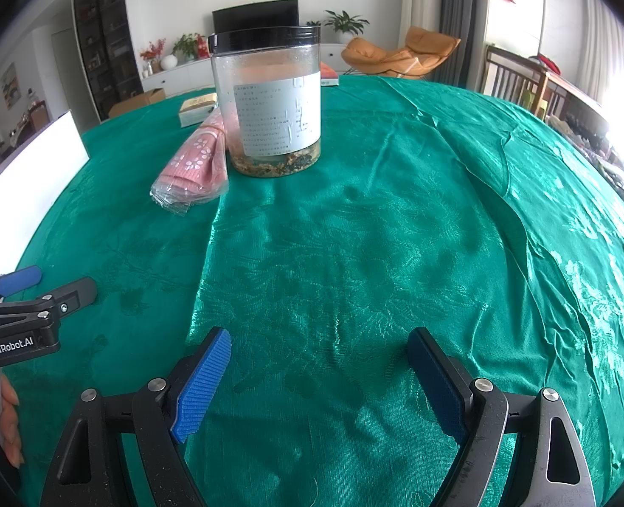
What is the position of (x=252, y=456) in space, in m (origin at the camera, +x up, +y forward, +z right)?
(-0.085, 0.084, -0.025)

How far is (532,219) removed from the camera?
169mm

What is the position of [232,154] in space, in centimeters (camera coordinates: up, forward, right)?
(8.4, 20.3, -6.7)

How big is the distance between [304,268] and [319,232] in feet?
0.09

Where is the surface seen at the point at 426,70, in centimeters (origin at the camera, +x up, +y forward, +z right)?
(137.6, 146.6, 84.5)

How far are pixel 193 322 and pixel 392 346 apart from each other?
102 millimetres

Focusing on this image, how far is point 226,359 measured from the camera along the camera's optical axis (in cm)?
10.7

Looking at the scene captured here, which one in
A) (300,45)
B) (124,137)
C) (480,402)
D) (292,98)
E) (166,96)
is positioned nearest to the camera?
(480,402)

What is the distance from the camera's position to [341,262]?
0.15 meters

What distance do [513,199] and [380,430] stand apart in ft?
0.73

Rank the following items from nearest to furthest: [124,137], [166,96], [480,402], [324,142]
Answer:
[480,402], [324,142], [124,137], [166,96]

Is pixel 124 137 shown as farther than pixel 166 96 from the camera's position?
No

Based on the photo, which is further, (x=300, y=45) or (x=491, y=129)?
(x=491, y=129)

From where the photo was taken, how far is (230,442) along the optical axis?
0.287ft

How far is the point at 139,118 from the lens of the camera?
0.39m

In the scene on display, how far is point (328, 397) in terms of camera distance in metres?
0.10

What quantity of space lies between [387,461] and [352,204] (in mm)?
156

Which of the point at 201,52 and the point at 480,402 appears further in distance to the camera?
the point at 201,52

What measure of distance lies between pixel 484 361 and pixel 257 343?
116mm

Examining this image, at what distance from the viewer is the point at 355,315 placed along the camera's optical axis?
0.415 ft

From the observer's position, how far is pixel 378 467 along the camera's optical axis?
0.08 meters

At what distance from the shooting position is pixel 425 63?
4.725 feet

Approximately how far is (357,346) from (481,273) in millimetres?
92
